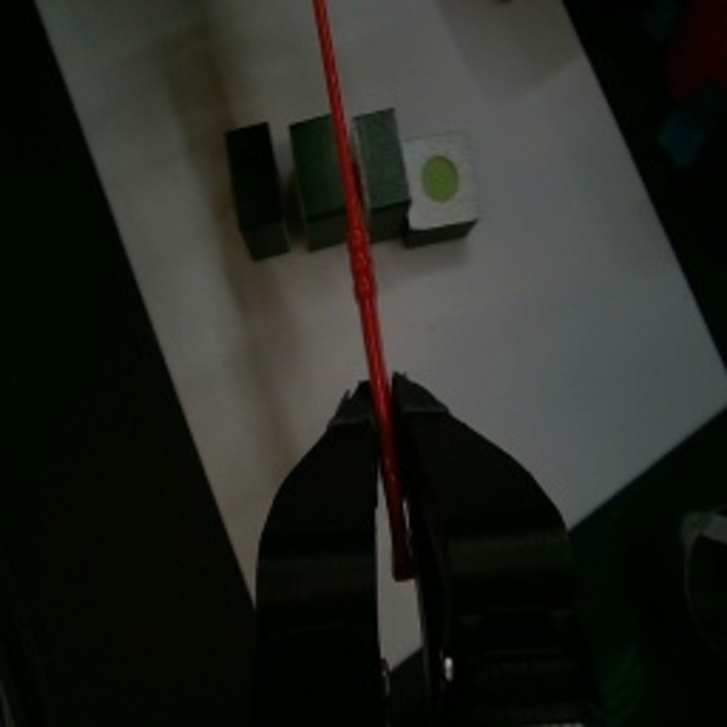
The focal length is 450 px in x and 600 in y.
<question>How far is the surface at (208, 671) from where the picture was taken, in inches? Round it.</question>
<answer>About 9 inches.</answer>
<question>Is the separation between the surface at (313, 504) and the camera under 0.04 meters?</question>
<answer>No.</answer>
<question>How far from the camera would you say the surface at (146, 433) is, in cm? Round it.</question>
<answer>I'd say 23 centimeters.</answer>
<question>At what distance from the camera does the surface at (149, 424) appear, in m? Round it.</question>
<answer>The surface at (149, 424) sits about 0.23 meters away.</answer>
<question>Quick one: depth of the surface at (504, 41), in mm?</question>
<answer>I'd say 265 millimeters.</answer>
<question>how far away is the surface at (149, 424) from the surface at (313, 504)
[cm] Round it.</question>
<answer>Just about 18 centimeters.</answer>
